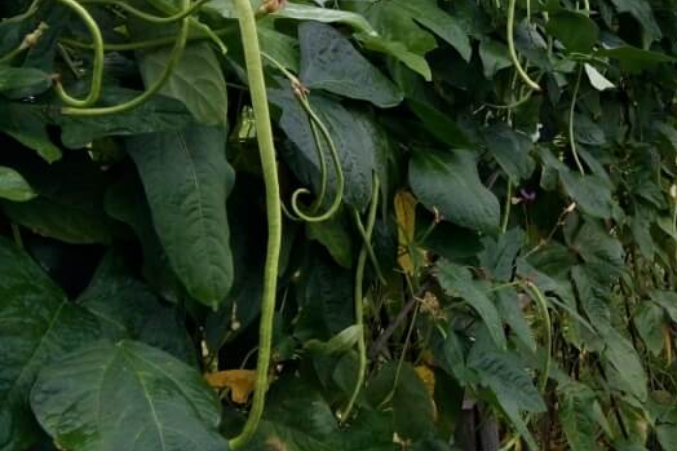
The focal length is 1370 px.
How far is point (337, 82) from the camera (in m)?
1.12
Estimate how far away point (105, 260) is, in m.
1.02
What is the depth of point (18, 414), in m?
0.91
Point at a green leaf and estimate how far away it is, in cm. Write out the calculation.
Position in the image: (127, 402)
Edges: (34, 389), (220, 415)
Size in pixels = sqrt((220 - 34)^2 + (415 - 389)^2) = 188 px
Physical size ≈ 12.6 cm
Depth = focal length * physical size / size in pixels = 1370 * 12.6 / 188 = 91.8 cm
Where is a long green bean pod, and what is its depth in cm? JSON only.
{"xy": [270, 202], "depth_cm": 89.5}
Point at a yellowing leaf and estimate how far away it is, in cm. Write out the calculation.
Position in the image: (405, 228)
Edges: (405, 190), (406, 272)
Size in pixels = sqrt((406 - 405)^2 + (272 - 190)^2) = 82 px
Physical size ≈ 8.3 cm
Depth = focal length * physical size / size in pixels = 1370 * 8.3 / 82 = 138.7 cm
